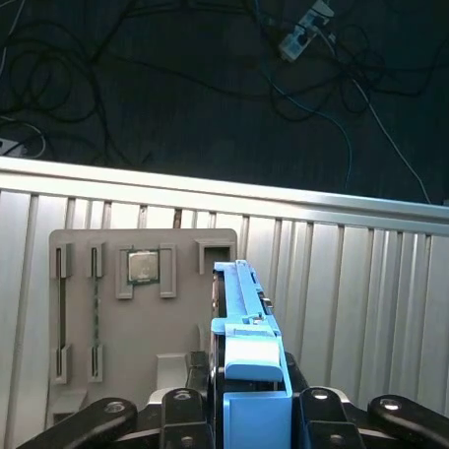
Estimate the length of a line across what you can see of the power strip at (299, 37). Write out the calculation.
True size ≈ 25.3 cm
Edge pixels: (282, 58), (327, 5)
Size in pixels = sqrt((327 - 282)^2 + (58 - 5)^2) = 70 px
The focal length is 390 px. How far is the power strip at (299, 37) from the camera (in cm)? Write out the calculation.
Depth = focal length * true size / size in pixels = 390 * 25.3 / 70 = 141.0 cm
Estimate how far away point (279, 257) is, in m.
0.47
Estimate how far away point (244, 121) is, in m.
1.32
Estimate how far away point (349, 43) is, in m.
1.37
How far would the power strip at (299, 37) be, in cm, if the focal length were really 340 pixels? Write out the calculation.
Depth = focal length * true size / size in pixels = 340 * 25.3 / 70 = 122.9 cm
